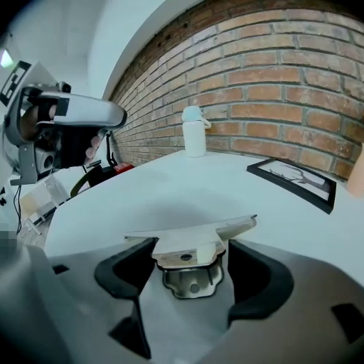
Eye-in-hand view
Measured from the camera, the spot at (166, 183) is 10 inches away.
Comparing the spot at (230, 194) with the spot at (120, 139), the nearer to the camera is the spot at (230, 194).
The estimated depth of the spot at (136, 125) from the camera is 33 inches.
